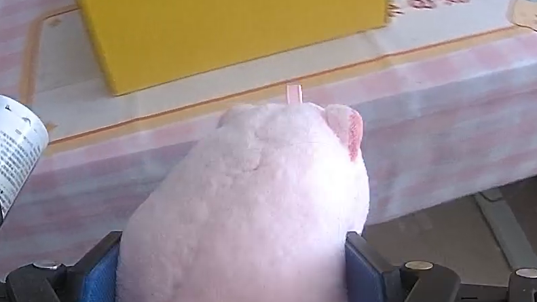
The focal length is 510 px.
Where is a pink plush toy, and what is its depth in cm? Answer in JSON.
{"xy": [231, 280], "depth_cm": 10.8}
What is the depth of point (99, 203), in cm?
38.4
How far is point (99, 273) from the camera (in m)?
0.107
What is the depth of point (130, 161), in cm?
36.2
